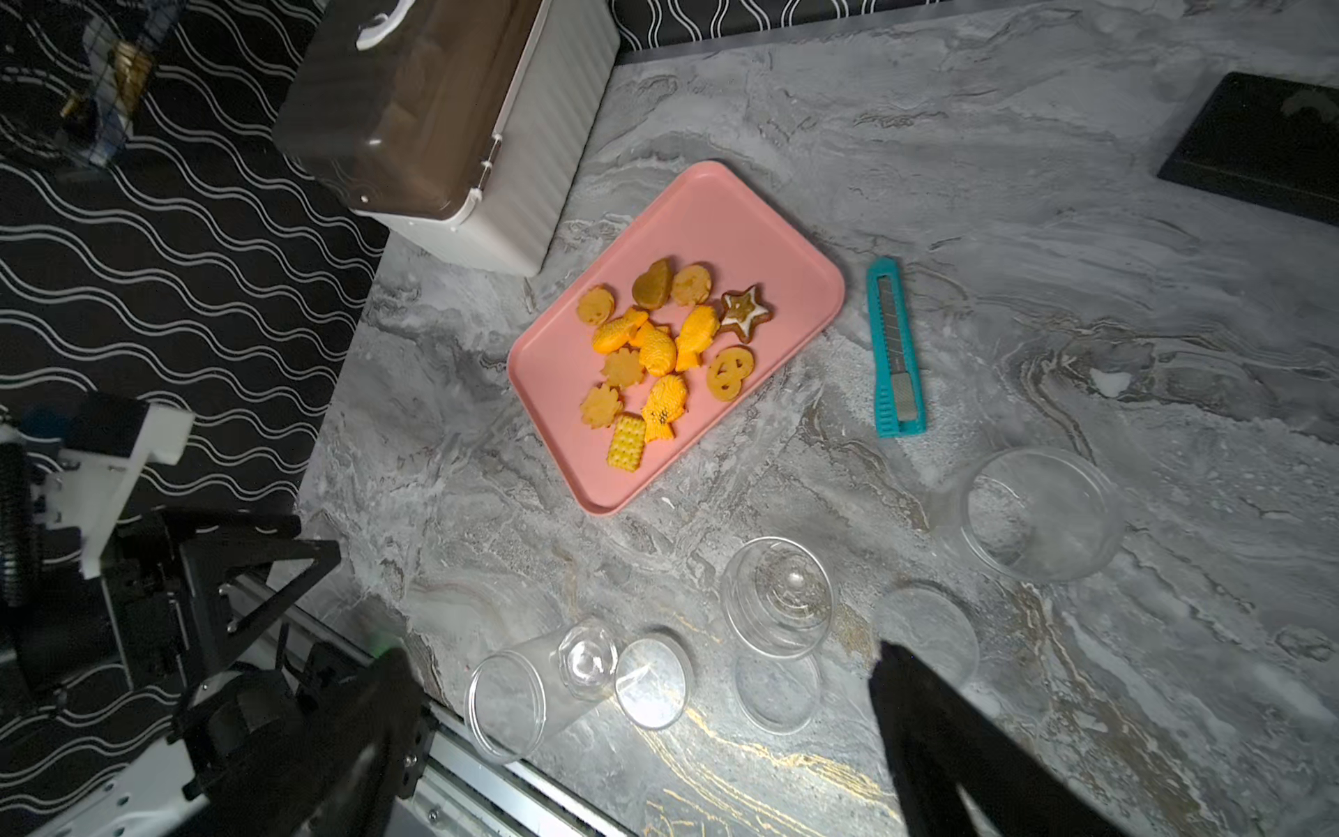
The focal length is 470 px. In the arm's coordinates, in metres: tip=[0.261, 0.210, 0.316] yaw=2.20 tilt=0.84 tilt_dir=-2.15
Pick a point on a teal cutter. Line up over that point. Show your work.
Teal cutter: at (899, 405)
Going straight down, the gripper lands at: (796, 600)
Error right in the picture ≈ 0.089 m
Error up in the picture ≈ 0.132 m
Picture right, in the arm's axes = (cos(yaw), sin(yaw)) = (cos(2.20), sin(2.20)) = (-0.589, 0.808)
Picture up, in the arm's axes = (-sin(yaw), cos(yaw)) = (-0.808, -0.589)
Move = error right * picture right + error up * picture up = 0.089 * (-0.589, 0.808) + 0.132 * (-0.808, -0.589) = (-0.159, -0.006) m
Target = tip + move = (0.261, 0.210) + (-0.159, -0.006) = (0.102, 0.204) m
Distance to move = sqrt((-0.159)^2 + (-0.006)^2) = 0.159 m
Lined up to begin with (within 0.02 m)? 0.159 >= 0.02, so no
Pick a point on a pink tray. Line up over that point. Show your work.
Pink tray: at (708, 222)
Going straight down, the gripper lands at: (796, 600)
Error right in the picture ≈ -0.056 m
Error up in the picture ≈ 0.333 m
Picture right, in the arm's axes = (cos(yaw), sin(yaw)) = (cos(2.20), sin(2.20)) = (-0.589, 0.808)
Picture up, in the arm's axes = (-sin(yaw), cos(yaw)) = (-0.808, -0.589)
Move = error right * picture right + error up * picture up = -0.056 * (-0.589, 0.808) + 0.333 * (-0.808, -0.589) = (-0.236, -0.241) m
Target = tip + move = (0.261, 0.210) + (-0.236, -0.241) = (0.025, -0.031) m
Distance to move = sqrt((-0.236)^2 + (-0.241)^2) = 0.337 m
Lined up to begin with (within 0.02 m)? 0.337 >= 0.02, so no
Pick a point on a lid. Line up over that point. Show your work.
Lid: at (392, 109)
Going straight down, the gripper lands at: (796, 600)
Error right in the picture ≈ -0.256 m
Error up in the picture ≈ 0.340 m
Picture right, in the arm's axes = (cos(yaw), sin(yaw)) = (cos(2.20), sin(2.20)) = (-0.589, 0.808)
Picture up, in the arm's axes = (-sin(yaw), cos(yaw)) = (-0.808, -0.589)
Move = error right * picture right + error up * picture up = -0.256 * (-0.589, 0.808) + 0.340 * (-0.808, -0.589) = (-0.124, -0.407) m
Target = tip + move = (0.261, 0.210) + (-0.124, -0.407) = (0.137, -0.197) m
Distance to move = sqrt((-0.124)^2 + (-0.407)^2) = 0.425 m
Lined up to begin with (within 0.02 m)? 0.425 >= 0.02, so no
